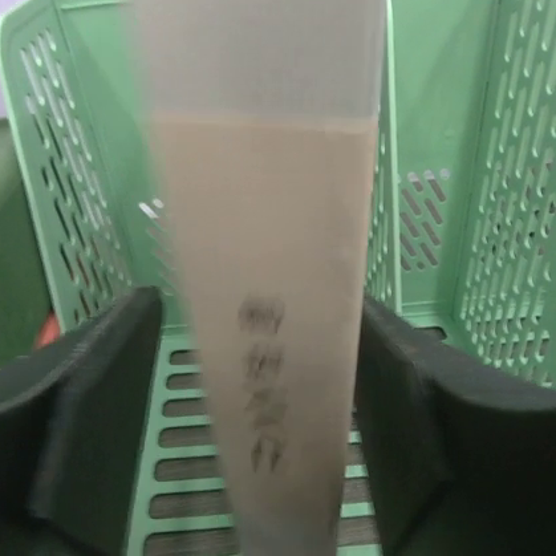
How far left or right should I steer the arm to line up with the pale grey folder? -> Just about 3 millimeters right.
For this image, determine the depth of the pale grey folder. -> Depth: 61 millimeters.
